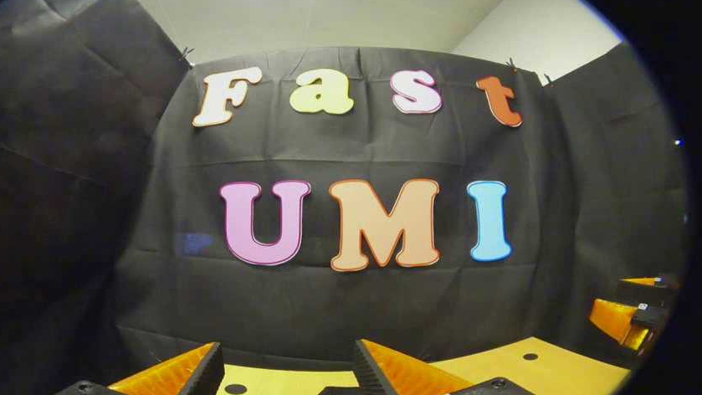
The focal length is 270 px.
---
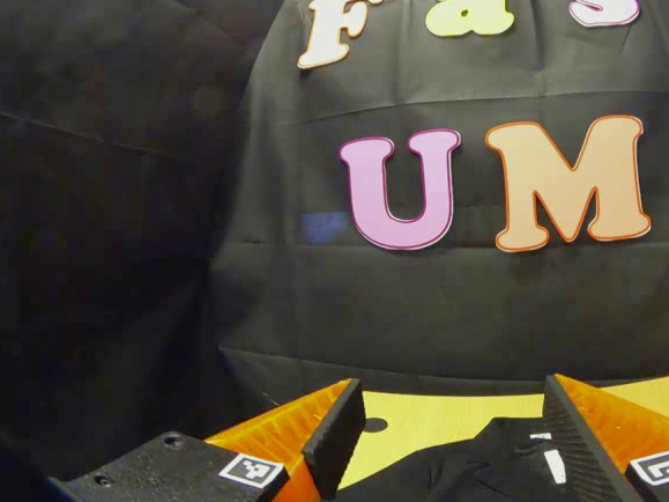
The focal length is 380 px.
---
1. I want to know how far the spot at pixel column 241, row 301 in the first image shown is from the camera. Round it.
72 cm
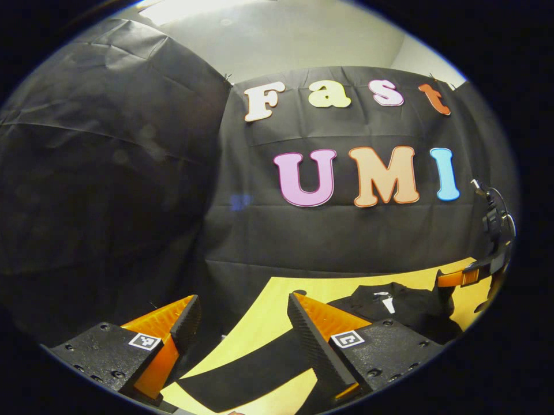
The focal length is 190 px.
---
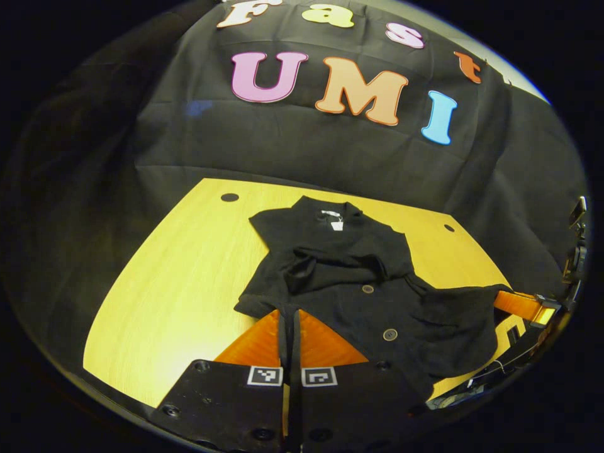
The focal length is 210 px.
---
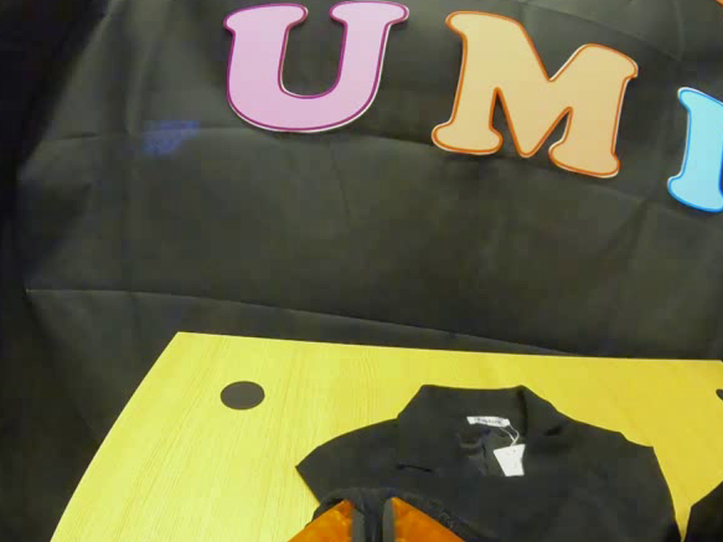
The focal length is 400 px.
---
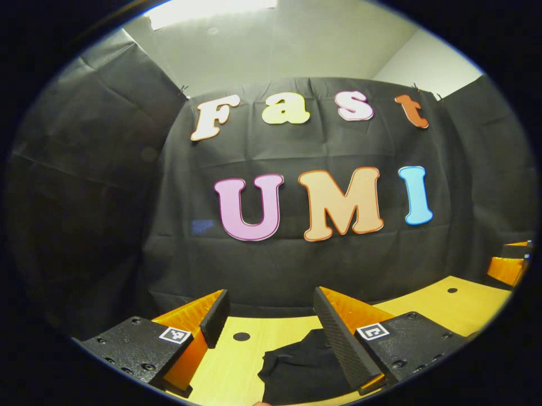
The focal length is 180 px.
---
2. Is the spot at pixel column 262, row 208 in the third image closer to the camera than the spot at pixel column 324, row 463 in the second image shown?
no
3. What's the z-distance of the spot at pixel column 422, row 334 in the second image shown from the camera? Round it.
81 cm
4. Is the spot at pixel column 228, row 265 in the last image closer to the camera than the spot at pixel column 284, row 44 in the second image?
yes
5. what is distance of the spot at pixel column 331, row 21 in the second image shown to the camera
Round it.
90 cm
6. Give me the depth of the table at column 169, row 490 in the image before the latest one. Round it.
26 cm
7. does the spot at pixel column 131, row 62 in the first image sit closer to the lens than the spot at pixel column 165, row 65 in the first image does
yes
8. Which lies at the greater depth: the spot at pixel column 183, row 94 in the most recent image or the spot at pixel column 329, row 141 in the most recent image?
the spot at pixel column 183, row 94 in the most recent image
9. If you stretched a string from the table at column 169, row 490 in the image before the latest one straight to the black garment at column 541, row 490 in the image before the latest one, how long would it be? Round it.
34 cm
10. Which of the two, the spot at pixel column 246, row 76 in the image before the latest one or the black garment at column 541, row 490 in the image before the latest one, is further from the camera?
the spot at pixel column 246, row 76 in the image before the latest one
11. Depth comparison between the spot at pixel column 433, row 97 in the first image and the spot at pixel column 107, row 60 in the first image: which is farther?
the spot at pixel column 433, row 97 in the first image
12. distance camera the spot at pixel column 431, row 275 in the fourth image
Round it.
39 cm
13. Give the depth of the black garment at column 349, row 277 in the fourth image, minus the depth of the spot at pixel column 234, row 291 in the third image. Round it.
-61 cm
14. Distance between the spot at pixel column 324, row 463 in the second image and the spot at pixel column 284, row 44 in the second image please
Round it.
118 cm
